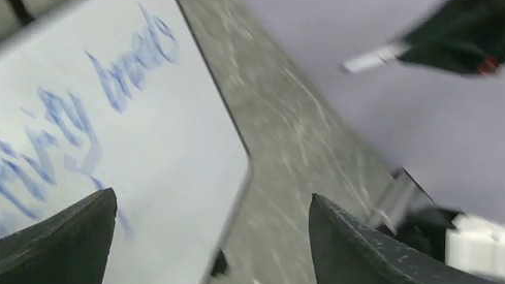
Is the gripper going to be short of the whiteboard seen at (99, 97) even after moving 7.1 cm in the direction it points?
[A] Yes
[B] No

A

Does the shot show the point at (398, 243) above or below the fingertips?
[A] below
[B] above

A

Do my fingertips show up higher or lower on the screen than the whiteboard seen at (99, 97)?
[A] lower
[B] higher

A

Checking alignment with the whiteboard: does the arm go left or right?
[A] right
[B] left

B

